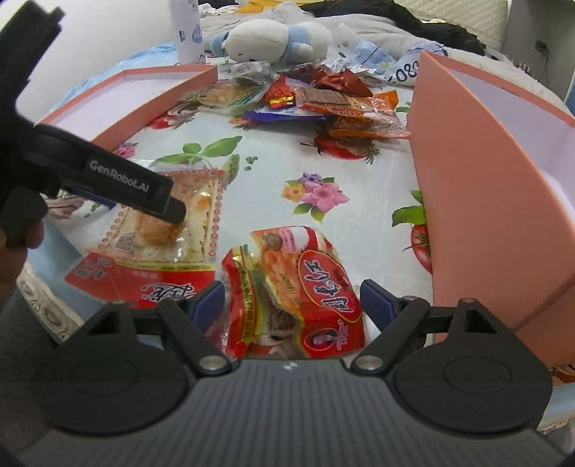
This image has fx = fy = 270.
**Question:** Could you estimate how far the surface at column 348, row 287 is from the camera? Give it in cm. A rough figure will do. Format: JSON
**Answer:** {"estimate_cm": 14}

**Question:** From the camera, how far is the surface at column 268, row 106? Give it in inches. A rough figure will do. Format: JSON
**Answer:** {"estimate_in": 13}

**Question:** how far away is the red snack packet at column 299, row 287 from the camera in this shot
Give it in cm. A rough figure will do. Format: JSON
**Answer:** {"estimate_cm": 14}

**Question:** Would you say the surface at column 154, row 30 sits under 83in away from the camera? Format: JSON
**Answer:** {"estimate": true}

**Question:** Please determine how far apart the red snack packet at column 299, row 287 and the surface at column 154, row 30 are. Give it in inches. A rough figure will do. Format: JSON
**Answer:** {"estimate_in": 76}

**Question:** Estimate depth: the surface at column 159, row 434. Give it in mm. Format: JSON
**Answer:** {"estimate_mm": 32}

